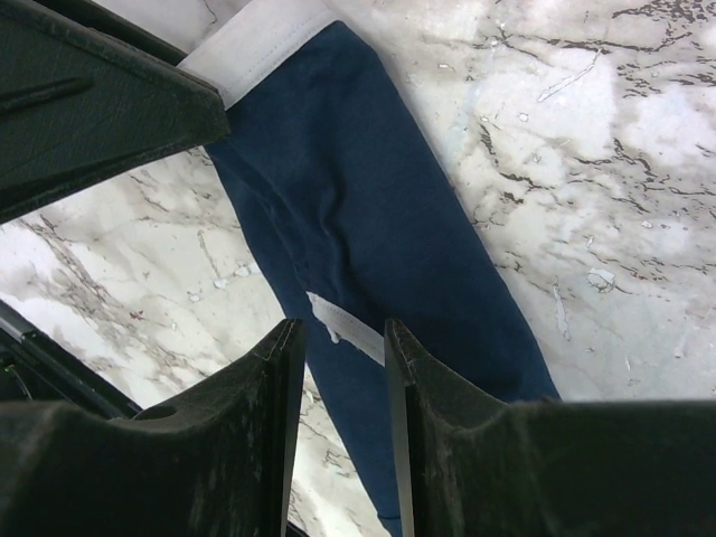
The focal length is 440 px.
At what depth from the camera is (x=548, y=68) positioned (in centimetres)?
13.0

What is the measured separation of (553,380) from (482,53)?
11.6 centimetres

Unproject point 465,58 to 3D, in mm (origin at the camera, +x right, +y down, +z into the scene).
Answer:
(33, -68, 139)

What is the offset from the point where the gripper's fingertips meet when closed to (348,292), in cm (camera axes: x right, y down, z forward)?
(0.1, -1.2, 1.3)

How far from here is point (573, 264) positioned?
0.14 meters

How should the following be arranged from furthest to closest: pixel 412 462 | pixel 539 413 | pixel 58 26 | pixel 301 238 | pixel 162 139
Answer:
pixel 301 238 → pixel 162 139 → pixel 58 26 → pixel 412 462 → pixel 539 413

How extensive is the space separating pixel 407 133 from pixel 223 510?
0.402ft

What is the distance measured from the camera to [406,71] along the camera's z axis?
14.9 centimetres

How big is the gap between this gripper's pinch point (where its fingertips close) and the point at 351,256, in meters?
0.03

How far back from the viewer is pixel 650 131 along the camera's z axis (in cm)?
12.3

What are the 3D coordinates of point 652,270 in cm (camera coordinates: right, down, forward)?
(9.0, 0.0, 13.4)

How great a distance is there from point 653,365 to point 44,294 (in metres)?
0.37

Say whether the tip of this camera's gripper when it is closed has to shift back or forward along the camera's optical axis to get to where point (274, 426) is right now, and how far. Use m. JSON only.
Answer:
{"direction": "back", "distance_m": 0.050}

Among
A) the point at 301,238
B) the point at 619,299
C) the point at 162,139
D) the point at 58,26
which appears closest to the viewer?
the point at 58,26

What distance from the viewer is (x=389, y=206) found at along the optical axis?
153 mm

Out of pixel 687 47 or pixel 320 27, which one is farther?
pixel 320 27

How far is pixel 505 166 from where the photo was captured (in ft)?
0.47

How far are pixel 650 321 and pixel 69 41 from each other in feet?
0.59

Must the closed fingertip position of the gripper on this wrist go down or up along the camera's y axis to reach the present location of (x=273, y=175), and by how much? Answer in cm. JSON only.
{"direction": "up", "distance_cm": 5.4}

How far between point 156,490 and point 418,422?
0.123ft

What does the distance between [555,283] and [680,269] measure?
0.117 feet

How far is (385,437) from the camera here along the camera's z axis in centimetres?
18.4

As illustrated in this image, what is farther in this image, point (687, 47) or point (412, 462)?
point (687, 47)

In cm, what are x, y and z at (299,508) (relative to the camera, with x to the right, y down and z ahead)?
(-3.6, 13.9, 25.5)

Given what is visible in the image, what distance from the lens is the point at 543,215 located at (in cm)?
14.4

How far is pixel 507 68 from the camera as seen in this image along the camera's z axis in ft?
0.44

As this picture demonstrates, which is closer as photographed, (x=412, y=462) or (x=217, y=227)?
(x=412, y=462)
